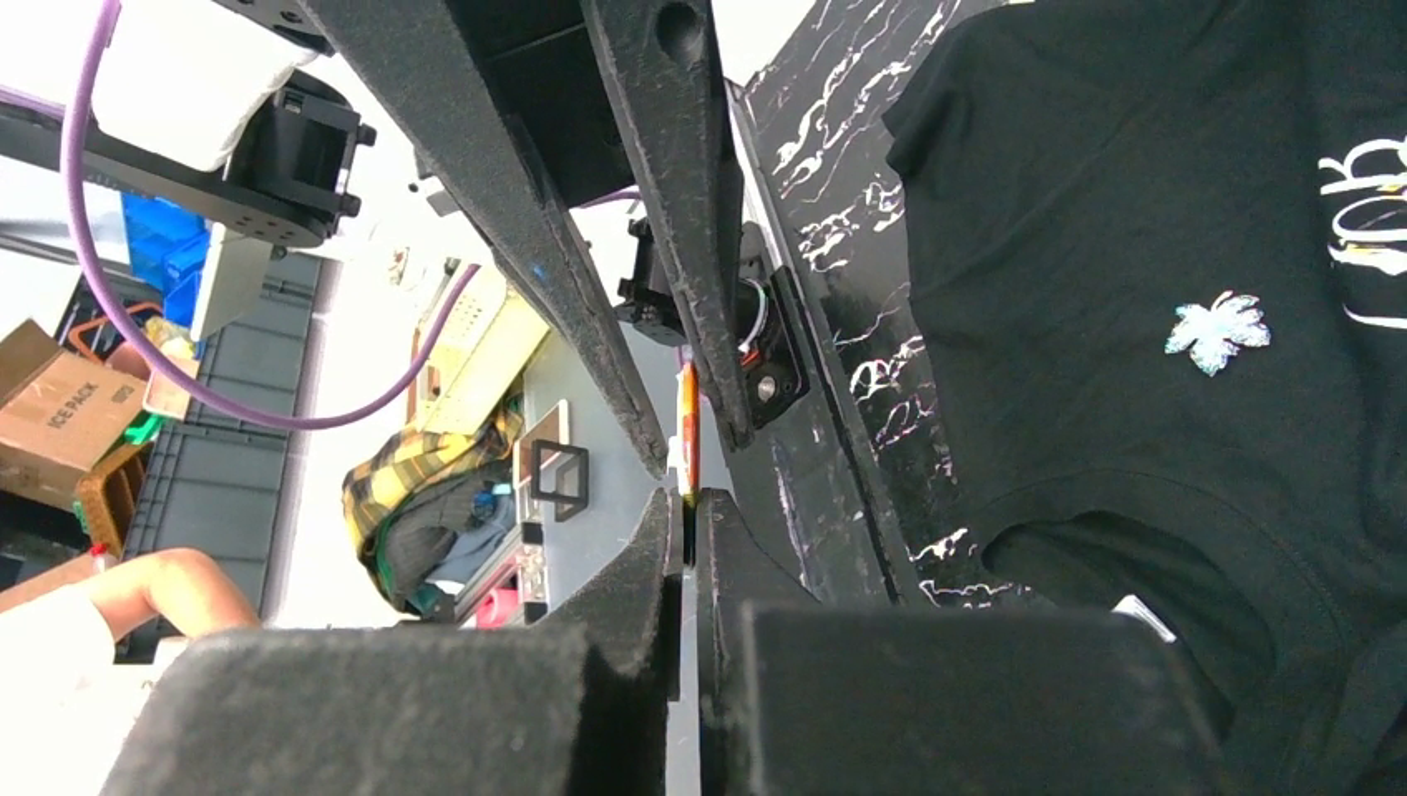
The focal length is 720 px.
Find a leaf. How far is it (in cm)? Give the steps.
Position in the image: (1217, 325)
Opposite edges: (1205, 307), (1226, 365)
Apparent span = √((1226 − 1205)² + (365 − 307)²) = 62 px
True span ≈ 2.9 cm
Depth = focal length × true span / apparent span = 720 × 2.9 / 62 = 33.7 cm
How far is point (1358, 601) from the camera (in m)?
0.269
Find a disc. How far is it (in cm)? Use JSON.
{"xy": [687, 435], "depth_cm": 14.1}
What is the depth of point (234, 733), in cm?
3.1
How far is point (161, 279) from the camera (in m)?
2.561
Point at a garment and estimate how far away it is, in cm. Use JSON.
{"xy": [1162, 199], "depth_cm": 36.3}
